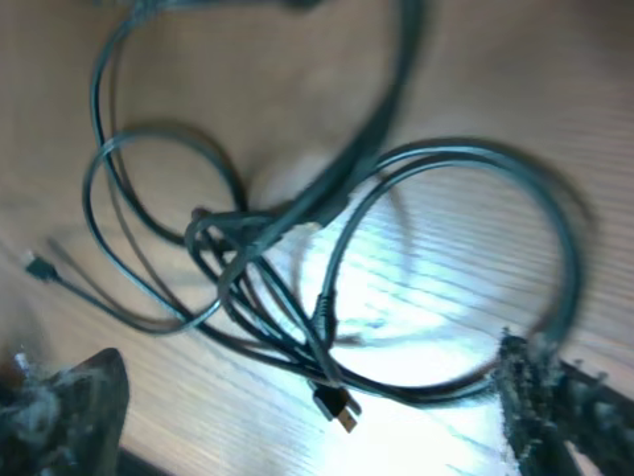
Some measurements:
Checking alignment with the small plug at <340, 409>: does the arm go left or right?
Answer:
Right.
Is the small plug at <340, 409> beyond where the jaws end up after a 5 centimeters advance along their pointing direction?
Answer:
Yes.
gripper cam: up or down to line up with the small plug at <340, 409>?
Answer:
Down.
